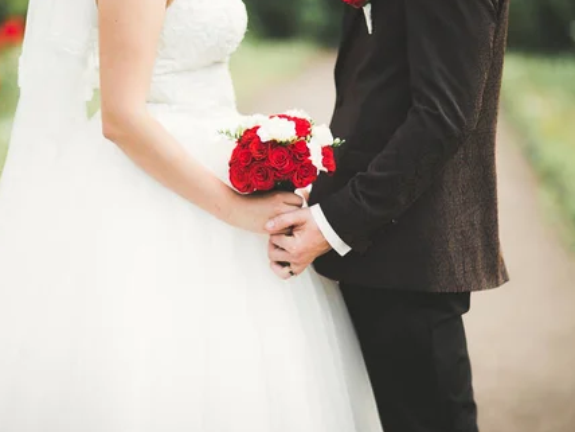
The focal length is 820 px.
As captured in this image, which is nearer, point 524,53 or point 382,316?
point 382,316

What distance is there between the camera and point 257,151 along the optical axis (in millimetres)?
2163

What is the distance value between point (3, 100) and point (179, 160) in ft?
23.2

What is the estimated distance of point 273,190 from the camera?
2.34m

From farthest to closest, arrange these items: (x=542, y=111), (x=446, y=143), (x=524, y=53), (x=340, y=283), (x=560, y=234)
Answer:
(x=524, y=53) → (x=542, y=111) → (x=560, y=234) → (x=340, y=283) → (x=446, y=143)

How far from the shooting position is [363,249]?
229cm

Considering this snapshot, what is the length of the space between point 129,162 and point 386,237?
2.57ft

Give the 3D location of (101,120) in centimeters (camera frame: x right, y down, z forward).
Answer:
(-56, -29, 246)

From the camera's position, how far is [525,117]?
11079mm

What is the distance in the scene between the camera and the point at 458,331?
94.9 inches

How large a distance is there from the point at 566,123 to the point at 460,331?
8606mm

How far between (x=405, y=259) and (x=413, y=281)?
7cm

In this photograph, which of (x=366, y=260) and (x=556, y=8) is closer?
(x=366, y=260)

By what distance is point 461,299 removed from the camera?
2431mm

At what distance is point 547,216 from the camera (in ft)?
24.9

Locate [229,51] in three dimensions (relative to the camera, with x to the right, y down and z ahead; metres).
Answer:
(-0.18, -0.50, 2.50)

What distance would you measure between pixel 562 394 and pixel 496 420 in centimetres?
51

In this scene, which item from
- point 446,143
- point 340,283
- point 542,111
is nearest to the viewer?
point 446,143

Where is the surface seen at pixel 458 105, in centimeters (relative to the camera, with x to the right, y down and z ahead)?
(45, -29, 217)

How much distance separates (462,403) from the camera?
7.83 ft

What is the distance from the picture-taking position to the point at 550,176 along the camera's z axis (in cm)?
851

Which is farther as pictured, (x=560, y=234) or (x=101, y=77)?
(x=560, y=234)

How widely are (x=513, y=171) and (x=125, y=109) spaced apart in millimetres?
7474
